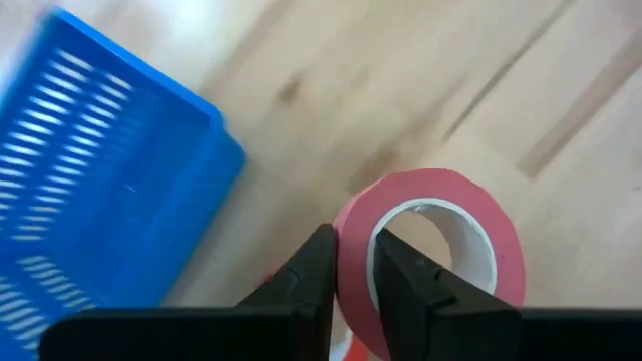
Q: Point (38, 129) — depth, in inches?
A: That's 7.1 in.
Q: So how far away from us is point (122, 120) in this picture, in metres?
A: 0.211 m or so.
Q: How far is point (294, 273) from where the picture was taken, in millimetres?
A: The camera is 72 mm from point (294, 273).
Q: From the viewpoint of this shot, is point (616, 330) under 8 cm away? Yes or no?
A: yes
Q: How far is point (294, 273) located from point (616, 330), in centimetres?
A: Straight line: 5.4 cm.
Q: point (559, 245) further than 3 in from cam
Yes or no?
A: yes
